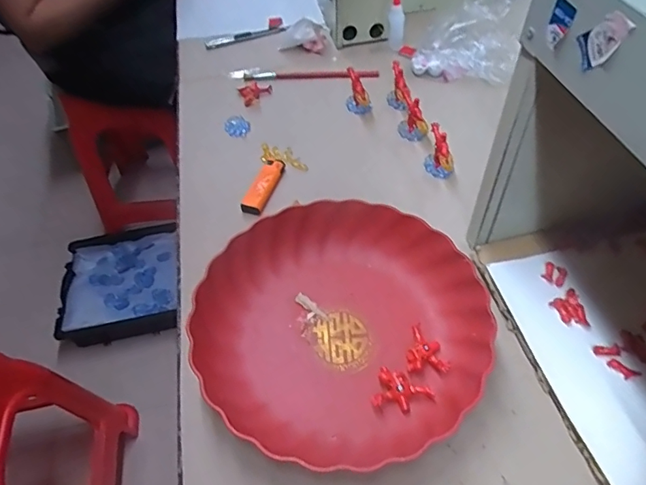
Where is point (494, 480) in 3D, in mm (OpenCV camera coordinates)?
(127, 177, 355)

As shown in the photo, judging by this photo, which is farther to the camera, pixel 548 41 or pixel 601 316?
pixel 601 316

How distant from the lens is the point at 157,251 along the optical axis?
151.1cm

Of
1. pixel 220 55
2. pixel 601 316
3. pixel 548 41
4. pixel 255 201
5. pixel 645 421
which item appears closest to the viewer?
pixel 548 41

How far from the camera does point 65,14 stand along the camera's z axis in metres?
1.152

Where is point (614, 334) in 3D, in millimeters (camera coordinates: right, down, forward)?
(249, 78, 407)

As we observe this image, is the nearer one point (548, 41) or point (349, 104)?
point (548, 41)

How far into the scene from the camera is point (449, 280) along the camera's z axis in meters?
0.440

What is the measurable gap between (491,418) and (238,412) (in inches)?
7.92

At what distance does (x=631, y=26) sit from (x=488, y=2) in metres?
0.521

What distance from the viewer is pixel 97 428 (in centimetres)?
102.5

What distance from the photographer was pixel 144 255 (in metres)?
1.515

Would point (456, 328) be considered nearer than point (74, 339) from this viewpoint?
Yes

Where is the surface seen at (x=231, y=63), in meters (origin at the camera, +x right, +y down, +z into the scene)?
(-0.160, -0.312, 0.834)

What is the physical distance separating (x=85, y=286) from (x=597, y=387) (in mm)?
1418

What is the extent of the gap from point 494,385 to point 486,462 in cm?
6.1

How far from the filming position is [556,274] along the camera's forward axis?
0.445 metres

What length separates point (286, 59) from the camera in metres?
0.787

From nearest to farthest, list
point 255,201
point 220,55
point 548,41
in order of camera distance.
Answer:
point 548,41 < point 255,201 < point 220,55

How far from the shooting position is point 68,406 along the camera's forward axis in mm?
962

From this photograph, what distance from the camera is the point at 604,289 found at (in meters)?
0.437

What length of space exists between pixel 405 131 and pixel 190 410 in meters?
0.415

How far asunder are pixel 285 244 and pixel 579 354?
28.0 centimetres
